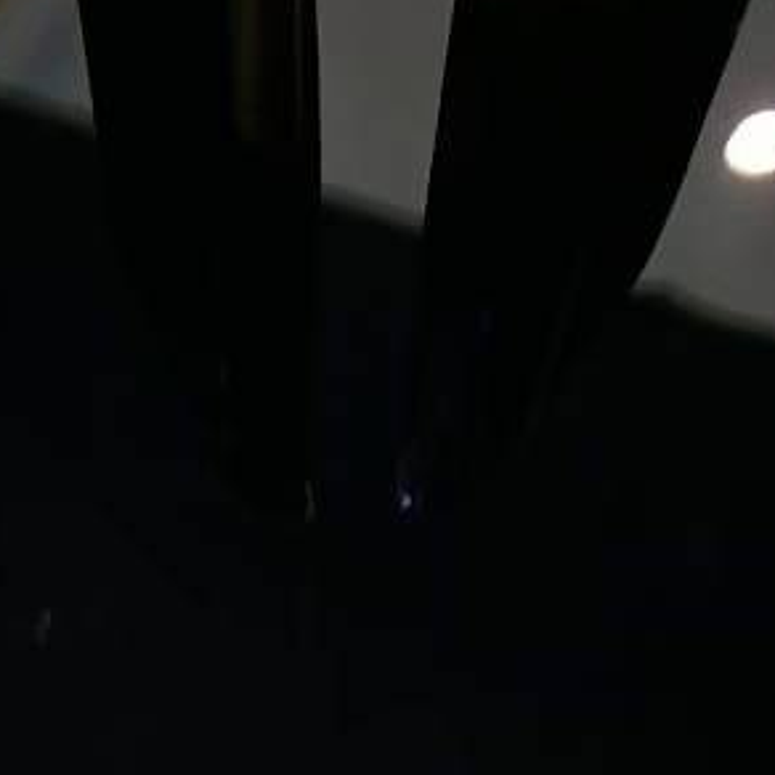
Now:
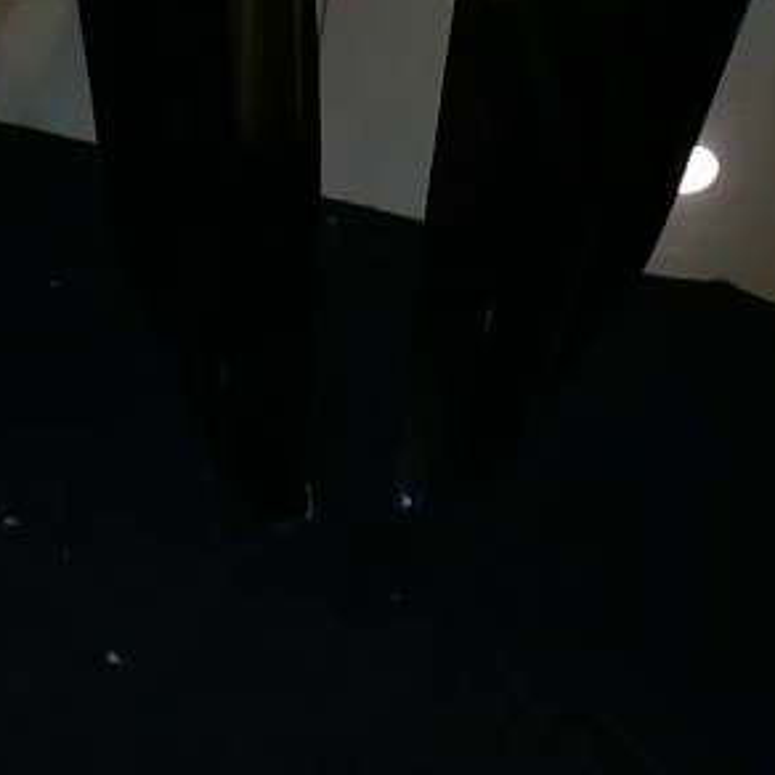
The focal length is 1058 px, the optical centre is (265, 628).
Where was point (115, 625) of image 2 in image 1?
[50, 594]
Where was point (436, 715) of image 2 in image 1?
[335, 703]
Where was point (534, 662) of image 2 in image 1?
[434, 658]
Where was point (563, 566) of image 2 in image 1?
[474, 567]
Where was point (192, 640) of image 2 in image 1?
[118, 614]
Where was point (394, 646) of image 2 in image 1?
[304, 633]
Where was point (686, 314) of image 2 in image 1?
[627, 323]
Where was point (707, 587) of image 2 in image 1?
[608, 597]
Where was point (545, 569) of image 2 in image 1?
[456, 568]
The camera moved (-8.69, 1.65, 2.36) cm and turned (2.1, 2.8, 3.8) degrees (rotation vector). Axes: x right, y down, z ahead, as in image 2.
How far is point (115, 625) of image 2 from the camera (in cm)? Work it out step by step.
Match in image 1: (50, 594)
Lens distortion: small
With the camera's turn undone = (50, 594) rotated by (-2.1, -2.8, -3.8) degrees = (-5, 649)
Shift in x = -5 - 115 = -120 px
Pixels from centre = -5 - 265 = -270 px
Depth = (focal length * move right - pixels from centre * move ahead) / shift = (1058 * (-8.69) - (-270) * 2.36) / (-120) = (-9194.02 - (-637.2)) / (-120) = -8556.82 / (-120) = 71.3 cm
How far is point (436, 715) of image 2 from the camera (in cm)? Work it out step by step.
Match in image 1: (335, 703)
Lens distortion: small
With the camera's turn undone = (335, 703) rotated by (-2.1, -2.8, -3.8) degrees = (289, 739)
Shift in x = 289 - 436 = -147 px
Pixels from centre = 289 - 265 = 24 px
Depth = (focal length * move right - pixels from centre * move ahead) / shift = (1058 * (-8.69) - 24 * 2.36) / (-147) = (-9194.02 - 56.64) / (-147) = -9250.66 / (-147) = 62.9 cm
